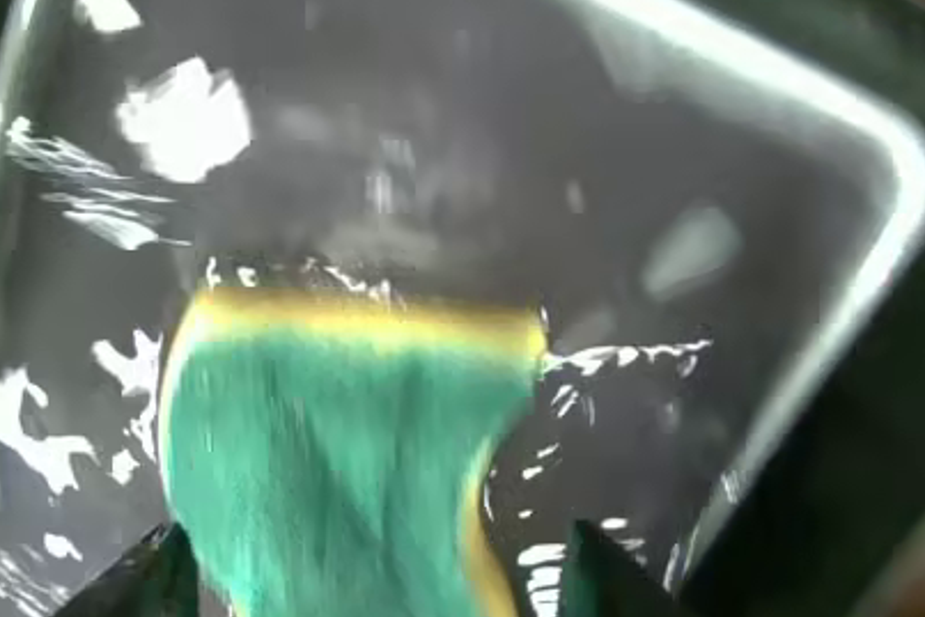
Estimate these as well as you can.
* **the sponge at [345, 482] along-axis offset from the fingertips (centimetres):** 3.7
